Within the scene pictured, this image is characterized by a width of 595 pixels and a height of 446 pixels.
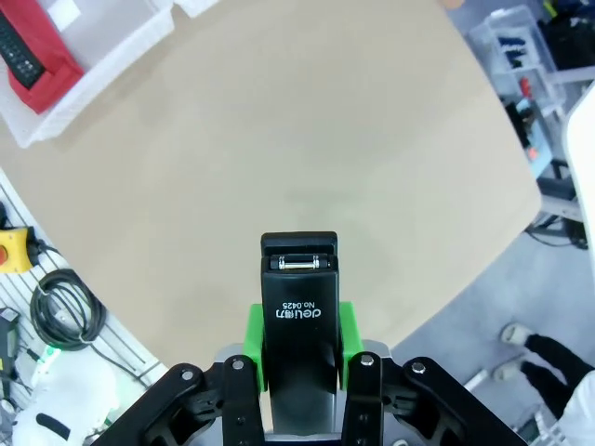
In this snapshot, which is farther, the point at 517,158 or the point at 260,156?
the point at 517,158

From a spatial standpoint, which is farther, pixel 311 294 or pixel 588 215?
pixel 588 215

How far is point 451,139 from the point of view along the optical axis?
0.400m

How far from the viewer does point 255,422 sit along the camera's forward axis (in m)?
0.079

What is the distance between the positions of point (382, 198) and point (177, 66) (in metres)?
0.289

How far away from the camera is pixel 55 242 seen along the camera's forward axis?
355 mm

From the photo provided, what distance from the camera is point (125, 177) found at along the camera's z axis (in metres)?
0.354

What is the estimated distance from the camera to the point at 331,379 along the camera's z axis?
0.381 feet

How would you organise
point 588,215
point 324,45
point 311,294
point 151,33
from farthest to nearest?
point 588,215 → point 324,45 → point 151,33 → point 311,294

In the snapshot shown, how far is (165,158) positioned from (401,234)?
30.0 cm

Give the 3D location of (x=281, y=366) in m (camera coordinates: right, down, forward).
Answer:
(-0.006, 0.050, 0.115)

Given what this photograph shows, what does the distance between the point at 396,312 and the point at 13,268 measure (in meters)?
0.616

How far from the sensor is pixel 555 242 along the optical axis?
1.614 m

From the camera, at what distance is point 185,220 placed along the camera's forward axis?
37.6cm

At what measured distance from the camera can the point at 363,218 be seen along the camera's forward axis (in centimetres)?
40.6

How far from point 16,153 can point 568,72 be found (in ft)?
6.598

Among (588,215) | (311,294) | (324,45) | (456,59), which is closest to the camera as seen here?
(311,294)

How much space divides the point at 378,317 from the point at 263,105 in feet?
1.012

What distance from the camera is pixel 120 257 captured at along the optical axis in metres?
0.373

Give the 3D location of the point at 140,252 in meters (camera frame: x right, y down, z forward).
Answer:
(-0.189, 0.028, 0.376)

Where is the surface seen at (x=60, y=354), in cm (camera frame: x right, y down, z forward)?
(-43.2, 22.9, 47.7)

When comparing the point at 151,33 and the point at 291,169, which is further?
the point at 291,169

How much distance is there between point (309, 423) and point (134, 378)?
0.562 m
